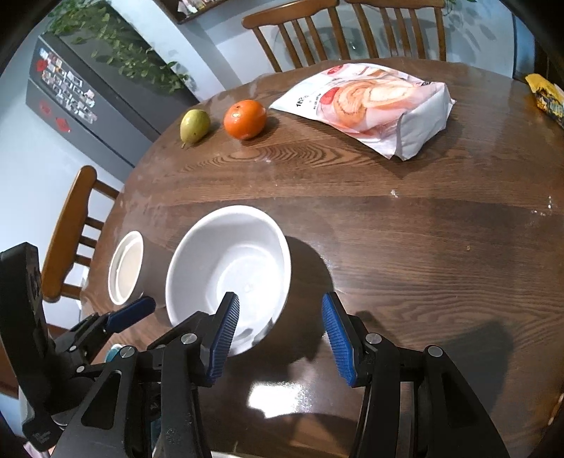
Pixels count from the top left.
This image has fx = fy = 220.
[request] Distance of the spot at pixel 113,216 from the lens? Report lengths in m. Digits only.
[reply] 0.423
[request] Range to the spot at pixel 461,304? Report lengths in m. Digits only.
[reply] 0.115
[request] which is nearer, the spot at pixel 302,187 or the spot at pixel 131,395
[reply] spot at pixel 131,395
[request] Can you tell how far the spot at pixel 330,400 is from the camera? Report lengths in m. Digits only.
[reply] 0.128
